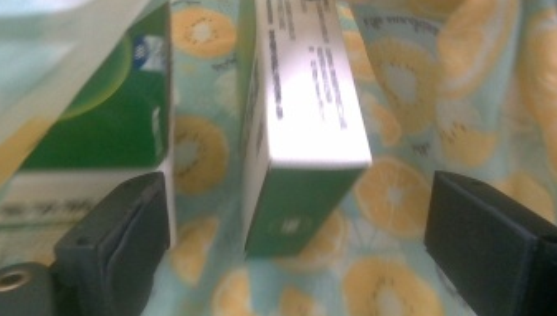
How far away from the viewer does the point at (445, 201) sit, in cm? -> Estimated at 9.1 cm.
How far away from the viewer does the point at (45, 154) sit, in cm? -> Estimated at 9.4 cm.
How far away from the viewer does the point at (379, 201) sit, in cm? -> Estimated at 20.3 cm.
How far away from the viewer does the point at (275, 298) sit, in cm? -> Estimated at 16.3 cm.
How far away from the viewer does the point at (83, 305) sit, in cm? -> Estimated at 6.2 cm.
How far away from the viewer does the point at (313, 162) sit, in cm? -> Estimated at 9.6 cm.
